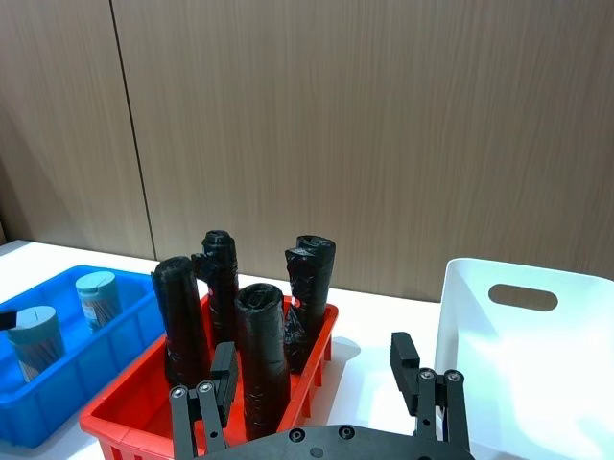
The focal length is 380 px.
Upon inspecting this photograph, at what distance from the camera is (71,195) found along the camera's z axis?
2.520ft

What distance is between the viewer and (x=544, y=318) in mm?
482

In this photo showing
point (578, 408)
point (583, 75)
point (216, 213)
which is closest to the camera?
point (578, 408)

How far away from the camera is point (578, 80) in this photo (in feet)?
1.492

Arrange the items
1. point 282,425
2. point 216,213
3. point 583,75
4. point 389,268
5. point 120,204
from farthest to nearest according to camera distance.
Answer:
point 120,204, point 216,213, point 389,268, point 583,75, point 282,425

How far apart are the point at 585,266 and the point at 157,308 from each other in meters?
0.601

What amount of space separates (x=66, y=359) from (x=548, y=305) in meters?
0.633

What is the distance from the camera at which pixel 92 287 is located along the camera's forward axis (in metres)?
0.495

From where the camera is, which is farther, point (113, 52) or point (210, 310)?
point (113, 52)

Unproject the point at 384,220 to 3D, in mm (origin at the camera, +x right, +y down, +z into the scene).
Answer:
(123, -15, 593)

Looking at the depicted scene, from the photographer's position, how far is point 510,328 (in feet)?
1.641

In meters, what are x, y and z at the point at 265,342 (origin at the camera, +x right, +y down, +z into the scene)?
(-0.034, 0.094, 0.317)

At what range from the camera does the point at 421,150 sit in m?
0.539

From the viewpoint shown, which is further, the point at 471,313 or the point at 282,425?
the point at 471,313

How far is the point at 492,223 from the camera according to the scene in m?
0.545

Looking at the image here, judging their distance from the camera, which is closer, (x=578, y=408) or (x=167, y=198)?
(x=578, y=408)

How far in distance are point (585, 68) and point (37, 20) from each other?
841 mm

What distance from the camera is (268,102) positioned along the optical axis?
1.906 feet

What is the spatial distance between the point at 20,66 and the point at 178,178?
0.366 m

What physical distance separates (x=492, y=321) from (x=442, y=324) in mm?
152

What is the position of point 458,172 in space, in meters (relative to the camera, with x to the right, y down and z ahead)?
(0.217, -0.082, 0.534)

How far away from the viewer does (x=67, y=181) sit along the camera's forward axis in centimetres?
75.9

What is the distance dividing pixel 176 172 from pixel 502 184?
1.739ft
